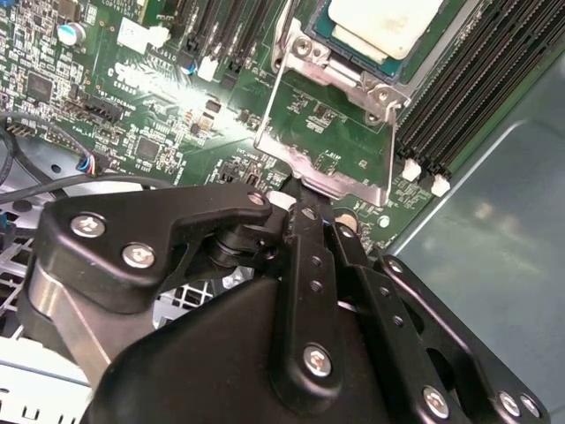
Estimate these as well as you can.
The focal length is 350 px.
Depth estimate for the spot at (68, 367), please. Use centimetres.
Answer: Around 17.3 cm.
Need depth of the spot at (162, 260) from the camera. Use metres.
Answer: Around 0.072 m.
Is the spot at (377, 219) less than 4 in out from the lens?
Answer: No.
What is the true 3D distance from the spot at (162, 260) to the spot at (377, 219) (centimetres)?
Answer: Around 17.2 cm.
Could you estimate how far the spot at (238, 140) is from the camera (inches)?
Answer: Around 7.6 in.
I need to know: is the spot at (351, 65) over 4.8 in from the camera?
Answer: Yes.
